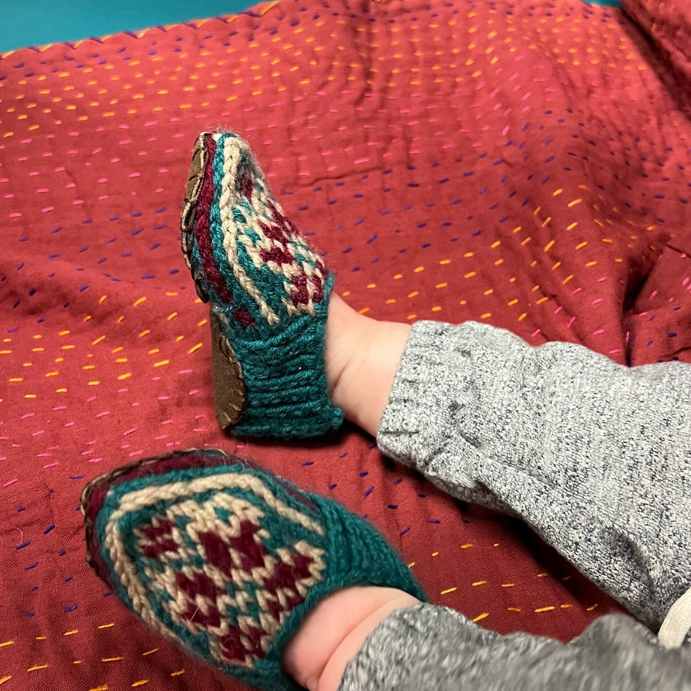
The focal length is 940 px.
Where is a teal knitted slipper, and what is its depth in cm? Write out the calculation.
Pixel: (257, 296)
Edge pixels: (215, 132), (292, 435)
Size in the image = √((292 − 215)² + (435 − 132)²) = 313 px
Actual size ≈ 10.0 cm
Distance from the camera = focal length × actual size ÷ size in the image = 940 × 10.0 ÷ 313 = 30.0 cm
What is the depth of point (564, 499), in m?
0.269
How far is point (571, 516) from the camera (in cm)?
26.7
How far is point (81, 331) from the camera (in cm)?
34.4
